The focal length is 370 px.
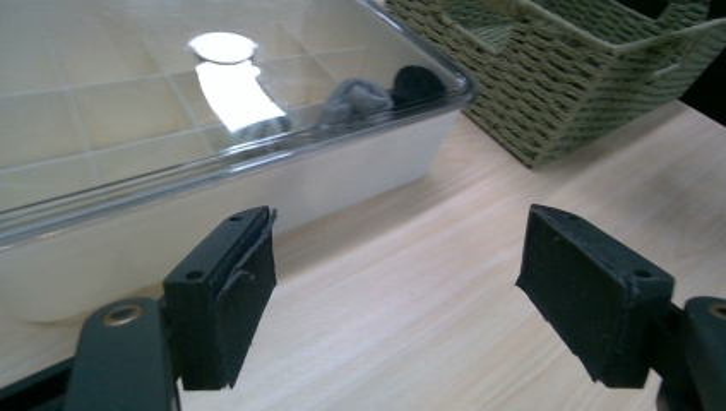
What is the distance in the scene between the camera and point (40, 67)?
10.19 inches

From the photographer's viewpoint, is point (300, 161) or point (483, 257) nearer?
point (300, 161)

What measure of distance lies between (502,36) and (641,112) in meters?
0.21

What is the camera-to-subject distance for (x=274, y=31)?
13.38 inches

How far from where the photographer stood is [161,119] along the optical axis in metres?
0.27

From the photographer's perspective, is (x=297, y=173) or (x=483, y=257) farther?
(x=483, y=257)

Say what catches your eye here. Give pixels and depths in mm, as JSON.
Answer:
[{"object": "lidded plastic box", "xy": [214, 154], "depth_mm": 173}, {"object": "woven basket", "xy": [583, 77], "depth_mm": 287}]

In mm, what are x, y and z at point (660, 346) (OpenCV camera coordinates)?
(52, 25, 65)

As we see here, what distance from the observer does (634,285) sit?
0.07m

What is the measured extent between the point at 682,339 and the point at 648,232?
331mm

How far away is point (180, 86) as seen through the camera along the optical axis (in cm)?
25.8

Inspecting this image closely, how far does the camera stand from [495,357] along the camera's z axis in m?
0.22

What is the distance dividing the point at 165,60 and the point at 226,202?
0.624 feet

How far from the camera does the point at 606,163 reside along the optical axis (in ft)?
1.26

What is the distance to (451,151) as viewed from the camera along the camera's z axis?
34.3 cm

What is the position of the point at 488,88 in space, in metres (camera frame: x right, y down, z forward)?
(0.120, -0.113, 0.357)

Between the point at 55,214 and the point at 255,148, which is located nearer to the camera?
the point at 55,214

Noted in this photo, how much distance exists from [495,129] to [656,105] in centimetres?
28.6
